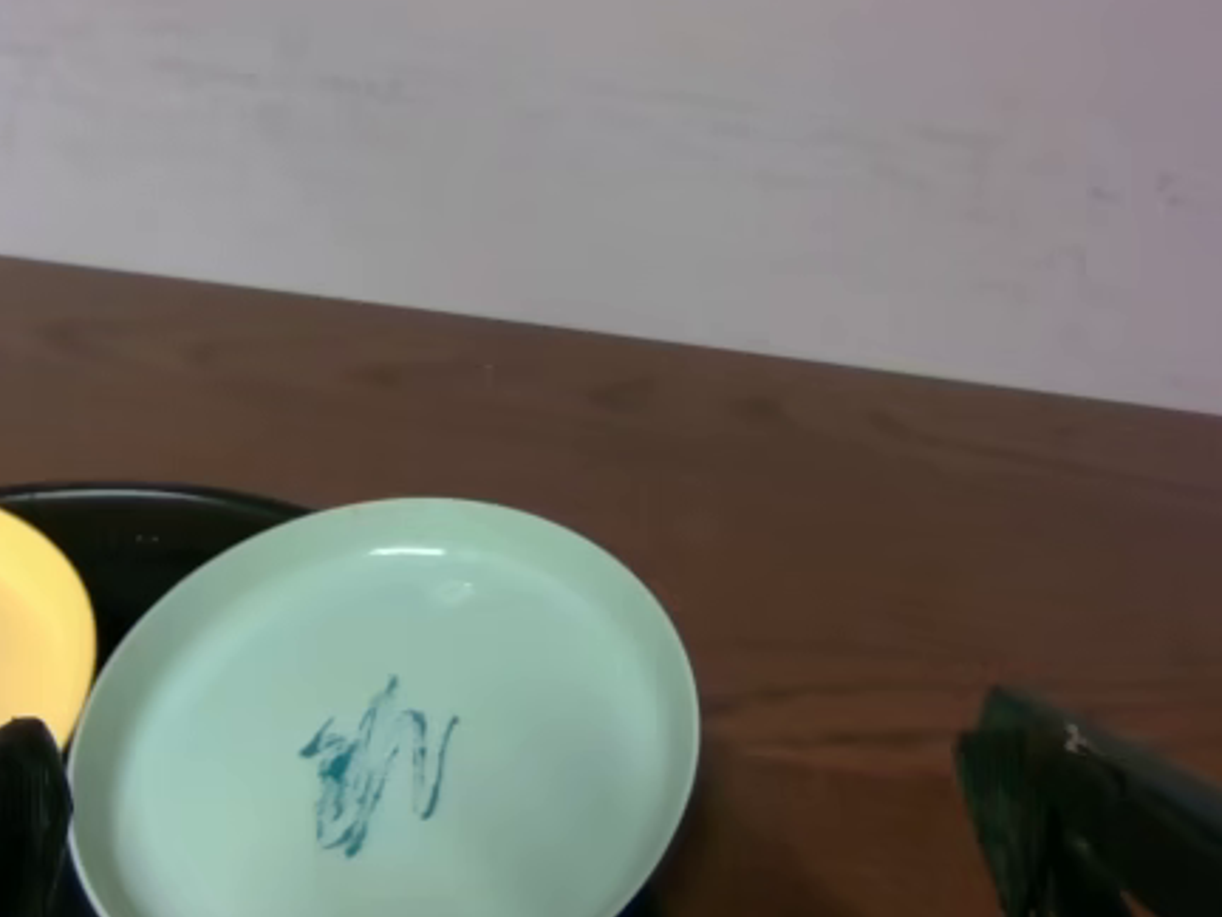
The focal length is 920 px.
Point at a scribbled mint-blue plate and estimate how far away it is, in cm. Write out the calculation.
Pixel: (388, 742)
Edges: (80, 727), (697, 727)
Size in the image = 697 - 80 = 617 px
Actual size ≈ 17.6 cm
Distance from the camera = focal length × actual size / size in the image = 920 × 17.6 / 617 = 26.2 cm
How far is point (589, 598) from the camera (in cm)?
30.9
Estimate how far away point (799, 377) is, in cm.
58.2
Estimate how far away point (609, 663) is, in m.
0.293
